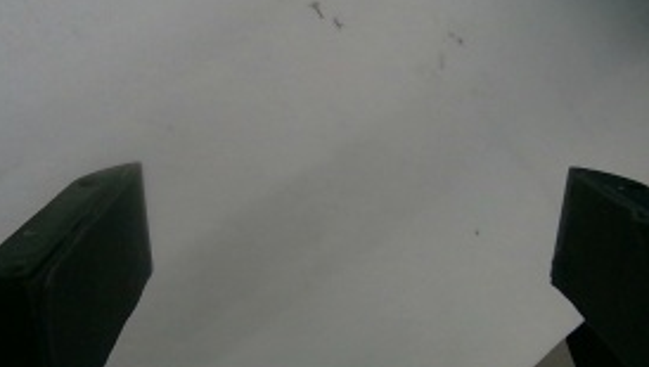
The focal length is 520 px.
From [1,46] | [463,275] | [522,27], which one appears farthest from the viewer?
[522,27]

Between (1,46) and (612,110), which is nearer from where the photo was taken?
(1,46)

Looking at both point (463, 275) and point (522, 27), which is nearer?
point (463, 275)

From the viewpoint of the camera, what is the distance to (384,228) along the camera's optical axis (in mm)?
197

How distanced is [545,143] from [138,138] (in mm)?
163

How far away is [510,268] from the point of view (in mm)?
207

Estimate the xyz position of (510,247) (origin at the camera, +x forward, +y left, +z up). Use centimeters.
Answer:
(20.8, -7.3, -2.5)

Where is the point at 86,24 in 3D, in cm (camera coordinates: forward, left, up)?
(17.9, 8.6, 5.7)

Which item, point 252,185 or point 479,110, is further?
point 479,110

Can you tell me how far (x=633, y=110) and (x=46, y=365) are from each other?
0.805ft

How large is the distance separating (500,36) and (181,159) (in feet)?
0.469

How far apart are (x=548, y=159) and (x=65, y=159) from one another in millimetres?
187

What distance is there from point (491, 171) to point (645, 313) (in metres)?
0.137

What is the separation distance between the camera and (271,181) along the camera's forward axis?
18.8 centimetres

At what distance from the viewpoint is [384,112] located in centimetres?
20.2

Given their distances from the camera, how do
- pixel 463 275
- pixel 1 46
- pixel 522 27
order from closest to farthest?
1. pixel 1 46
2. pixel 463 275
3. pixel 522 27

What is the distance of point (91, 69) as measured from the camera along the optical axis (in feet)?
0.582

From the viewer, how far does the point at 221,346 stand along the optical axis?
0.177 meters

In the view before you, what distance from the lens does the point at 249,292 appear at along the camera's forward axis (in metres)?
0.182

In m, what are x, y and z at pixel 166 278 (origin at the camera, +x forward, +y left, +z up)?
(0.175, 0.054, -0.032)

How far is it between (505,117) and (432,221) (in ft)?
0.182

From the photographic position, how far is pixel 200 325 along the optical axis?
17.6cm

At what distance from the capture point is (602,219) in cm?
8.6
